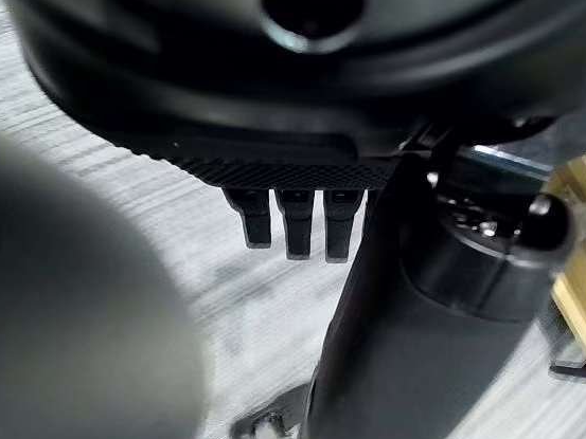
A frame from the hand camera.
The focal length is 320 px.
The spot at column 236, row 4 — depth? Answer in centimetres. The camera is 4.3 centimetres from the spot at column 236, row 4.
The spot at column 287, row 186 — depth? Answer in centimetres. The camera is 9.3 centimetres from the spot at column 287, row 186.
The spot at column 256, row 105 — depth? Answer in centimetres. The camera is 5.1 centimetres from the spot at column 256, row 105.
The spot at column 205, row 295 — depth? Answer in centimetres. The camera is 55.8 centimetres from the spot at column 205, row 295.
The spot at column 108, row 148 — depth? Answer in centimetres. The camera is 56.1 centimetres from the spot at column 108, row 148.
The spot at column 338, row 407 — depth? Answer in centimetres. The camera is 6.8 centimetres from the spot at column 338, row 407.
